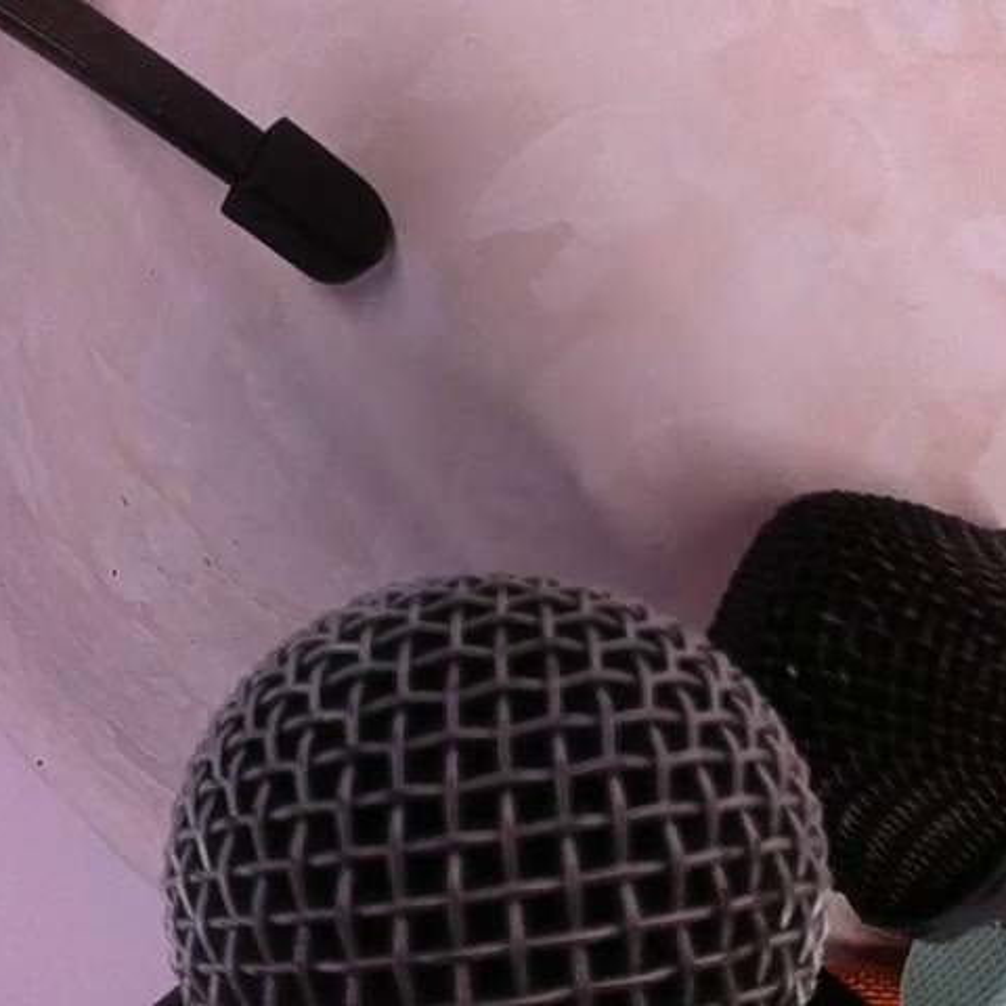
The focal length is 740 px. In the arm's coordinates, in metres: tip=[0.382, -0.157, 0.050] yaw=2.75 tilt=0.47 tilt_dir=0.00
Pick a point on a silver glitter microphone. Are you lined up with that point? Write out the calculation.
Silver glitter microphone: at (489, 791)
Where the gripper would land: (605, 661)
Error right in the image ≈ 0.007 m (measured parallel to the ground, though from here the point appears left of the landing spot)
Error up in the image ≈ 0.047 m (measured parallel to the ground, though from here the point appears below the landing spot)
Image right, in the arm's axes = (cos(yaw), sin(yaw)) = (cos(2.75), sin(2.75)) = (-0.924, 0.382)
Image up, in the arm's axes = (-sin(yaw), cos(yaw)) = (-0.382, -0.924)
Move = error right × image right + error up × image up = 0.007 × (-0.924, 0.382) + 0.047 × (-0.382, -0.924) = (-0.024, -0.041) m
Goal = tip + move = (0.382, -0.157) + (-0.024, -0.041) = (0.358, -0.198) m
Distance to move = √((-0.024)² + (-0.041)²) = 0.048 m
Lined up (within 0.02 m)? 0.048 ≥ 0.02, so no
